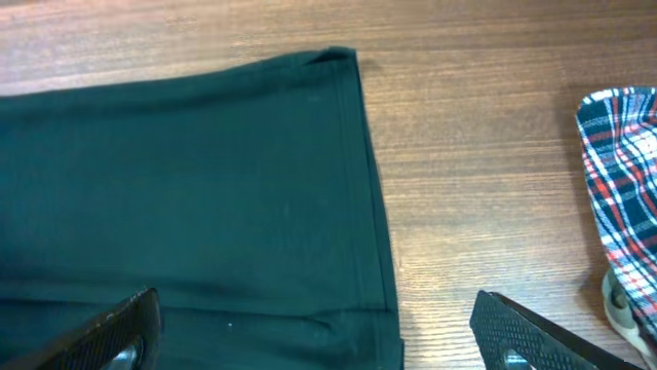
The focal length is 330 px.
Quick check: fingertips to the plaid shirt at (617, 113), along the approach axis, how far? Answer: 196 mm forward.
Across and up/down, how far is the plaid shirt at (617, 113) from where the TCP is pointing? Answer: That's 235 mm to the right and 12 mm up.
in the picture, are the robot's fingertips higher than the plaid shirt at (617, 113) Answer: No.
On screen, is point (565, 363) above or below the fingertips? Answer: In the picture, point (565, 363) is below the fingertips.
